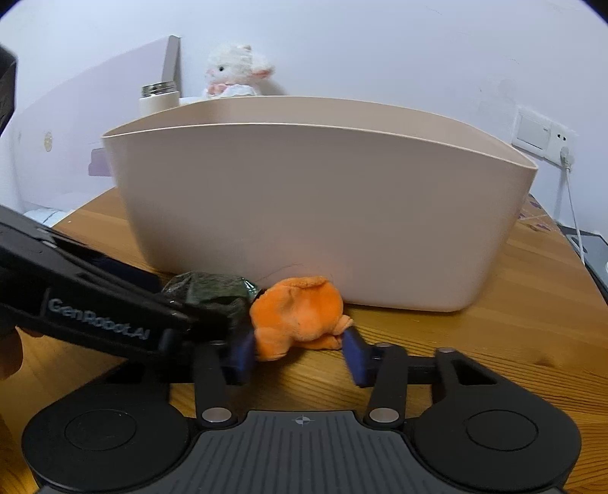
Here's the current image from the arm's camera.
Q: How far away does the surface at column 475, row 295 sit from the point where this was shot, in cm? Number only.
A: 17.2
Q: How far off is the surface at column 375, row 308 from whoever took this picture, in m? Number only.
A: 0.194
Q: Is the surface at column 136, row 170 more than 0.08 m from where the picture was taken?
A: Yes.
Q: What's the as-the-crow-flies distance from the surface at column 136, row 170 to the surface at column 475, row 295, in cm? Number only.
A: 23.4
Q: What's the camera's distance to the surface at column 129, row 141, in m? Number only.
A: 0.127
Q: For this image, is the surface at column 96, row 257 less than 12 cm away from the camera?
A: No.
